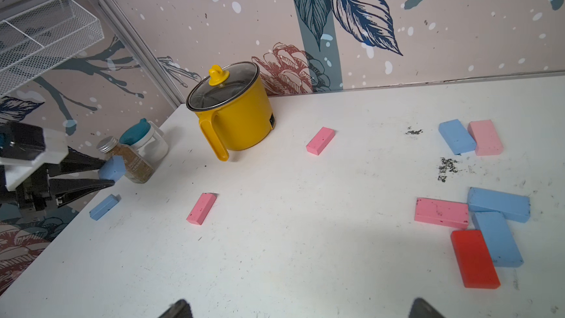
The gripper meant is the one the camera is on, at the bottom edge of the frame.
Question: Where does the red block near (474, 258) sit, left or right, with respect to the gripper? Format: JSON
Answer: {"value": "right"}

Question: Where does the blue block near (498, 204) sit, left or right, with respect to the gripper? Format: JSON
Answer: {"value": "right"}

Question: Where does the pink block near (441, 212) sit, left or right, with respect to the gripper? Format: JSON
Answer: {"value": "right"}

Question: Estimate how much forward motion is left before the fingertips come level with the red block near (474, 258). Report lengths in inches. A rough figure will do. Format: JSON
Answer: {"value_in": 5}

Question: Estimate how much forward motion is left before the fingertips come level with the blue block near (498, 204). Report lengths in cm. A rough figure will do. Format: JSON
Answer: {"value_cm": 18}

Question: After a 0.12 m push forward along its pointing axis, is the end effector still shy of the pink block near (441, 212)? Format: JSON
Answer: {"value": true}

